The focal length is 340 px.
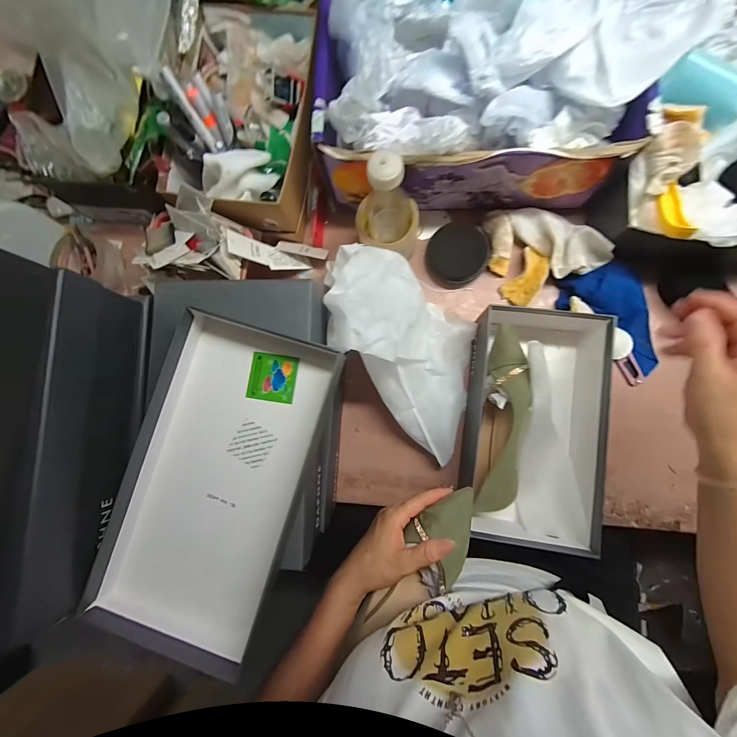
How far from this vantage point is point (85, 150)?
47.8cm

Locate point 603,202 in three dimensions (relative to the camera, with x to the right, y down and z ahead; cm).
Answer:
(33.4, -23.7, 47.7)

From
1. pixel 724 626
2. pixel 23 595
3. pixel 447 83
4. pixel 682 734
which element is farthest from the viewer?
pixel 447 83

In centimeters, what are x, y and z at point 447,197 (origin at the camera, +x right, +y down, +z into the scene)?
(11.7, -25.5, 50.0)

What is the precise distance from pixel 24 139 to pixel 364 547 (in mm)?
694

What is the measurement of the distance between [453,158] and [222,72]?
1.406 feet

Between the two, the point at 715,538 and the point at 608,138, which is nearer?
the point at 715,538

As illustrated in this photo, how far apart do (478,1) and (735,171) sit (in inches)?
16.54

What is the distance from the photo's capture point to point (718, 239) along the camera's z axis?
39.8 centimetres

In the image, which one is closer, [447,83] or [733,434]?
[733,434]

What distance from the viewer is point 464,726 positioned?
206 millimetres

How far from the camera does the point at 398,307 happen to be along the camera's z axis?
39.0 cm

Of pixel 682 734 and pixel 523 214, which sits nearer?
pixel 682 734

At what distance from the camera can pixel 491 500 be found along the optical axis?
1.498 feet

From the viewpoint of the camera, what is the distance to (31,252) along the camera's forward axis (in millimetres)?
532

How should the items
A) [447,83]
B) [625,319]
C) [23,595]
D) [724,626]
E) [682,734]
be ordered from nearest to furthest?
[682,734]
[23,595]
[724,626]
[447,83]
[625,319]

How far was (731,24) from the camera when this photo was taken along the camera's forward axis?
0.431 metres

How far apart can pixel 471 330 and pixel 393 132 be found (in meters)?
0.281

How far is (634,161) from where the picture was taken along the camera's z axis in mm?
427

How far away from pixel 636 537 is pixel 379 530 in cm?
70.4

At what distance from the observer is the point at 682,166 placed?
15.89 inches

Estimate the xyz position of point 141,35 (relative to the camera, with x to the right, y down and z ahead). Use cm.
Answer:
(-28.7, -42.0, 42.4)

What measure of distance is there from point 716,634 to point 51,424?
23.89 inches
